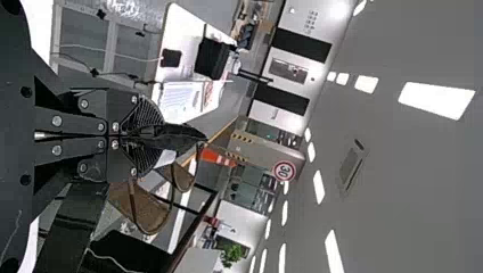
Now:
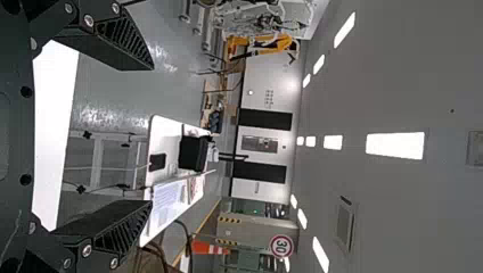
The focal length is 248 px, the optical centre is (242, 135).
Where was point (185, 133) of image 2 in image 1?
[206, 35]
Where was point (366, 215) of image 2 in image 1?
[374, 162]
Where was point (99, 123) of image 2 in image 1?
[119, 8]
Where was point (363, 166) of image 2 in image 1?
[390, 115]
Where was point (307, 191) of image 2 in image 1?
[323, 128]
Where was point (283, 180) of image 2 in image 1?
[302, 112]
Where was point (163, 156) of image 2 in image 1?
[178, 54]
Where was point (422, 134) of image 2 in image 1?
[472, 92]
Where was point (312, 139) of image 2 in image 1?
[345, 76]
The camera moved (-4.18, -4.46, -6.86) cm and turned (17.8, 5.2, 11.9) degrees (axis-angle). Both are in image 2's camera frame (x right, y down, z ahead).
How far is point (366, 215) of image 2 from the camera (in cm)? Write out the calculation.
Same point in image 1: (374, 162)
Lens distortion: small
With the camera's turn undone = (374, 162) rotated by (-17.8, -5.2, -11.9) degrees = (365, 214)
Parallax in x = 365 − 366 = -1 px, too small to triangulate
Depth by eye ≈ 330.2 cm
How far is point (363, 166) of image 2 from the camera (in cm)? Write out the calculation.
Same point in image 1: (390, 115)
Lens distortion: small
With the camera's turn undone = (390, 115) rotated by (-17.8, -5.2, -11.9) degrees = (363, 165)
Parallax in y = 165 − 166 = -1 px, too small to triangulate
Depth by eye ≈ 353.3 cm
